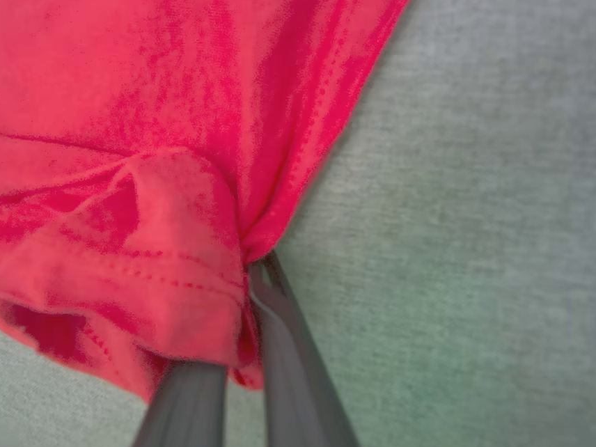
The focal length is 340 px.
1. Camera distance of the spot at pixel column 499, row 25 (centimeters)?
8.5 cm
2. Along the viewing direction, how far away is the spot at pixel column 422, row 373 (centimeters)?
9.5 cm
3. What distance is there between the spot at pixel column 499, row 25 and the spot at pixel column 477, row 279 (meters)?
0.060 m
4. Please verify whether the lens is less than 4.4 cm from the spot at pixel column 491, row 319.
No
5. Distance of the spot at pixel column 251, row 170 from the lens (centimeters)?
9.0 cm
